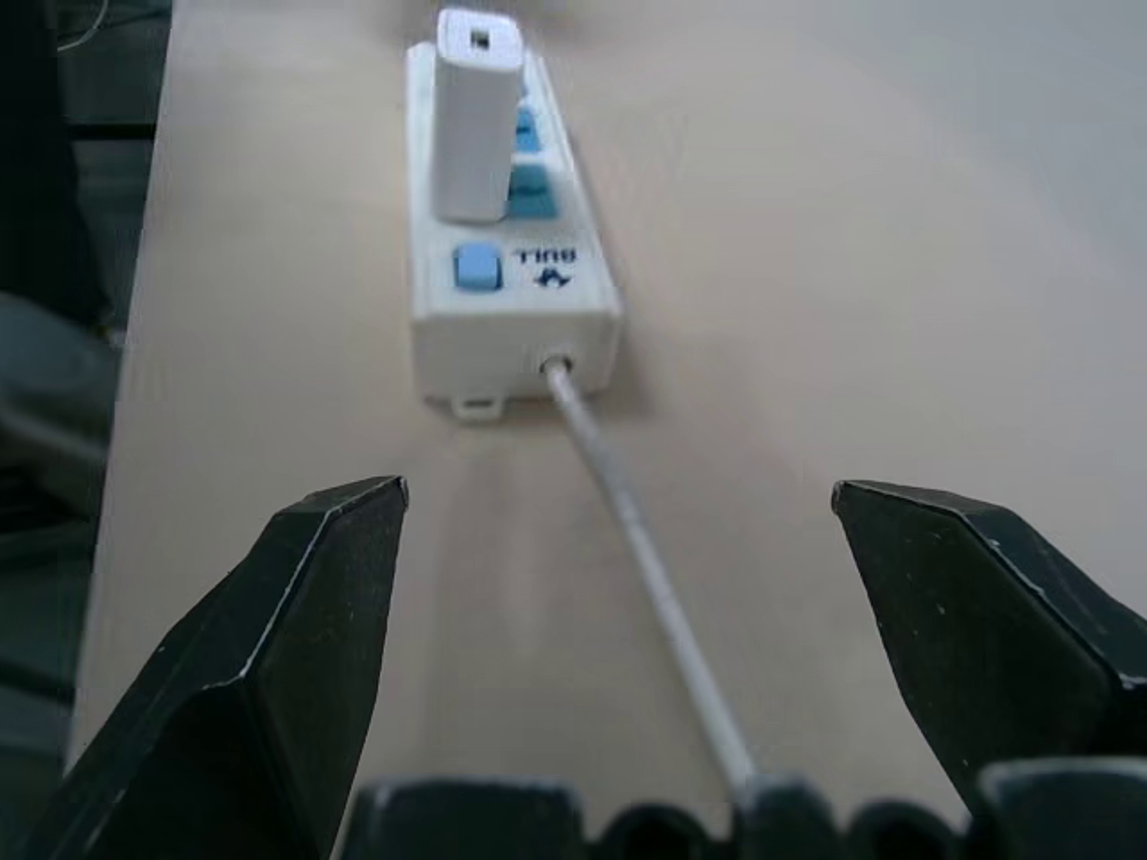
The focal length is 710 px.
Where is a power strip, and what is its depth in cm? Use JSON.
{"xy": [515, 291], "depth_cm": 19.4}
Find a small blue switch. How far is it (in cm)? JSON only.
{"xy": [475, 258], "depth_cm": 19.6}
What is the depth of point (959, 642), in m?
0.075
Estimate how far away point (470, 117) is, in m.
0.189
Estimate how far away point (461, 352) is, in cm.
19.5
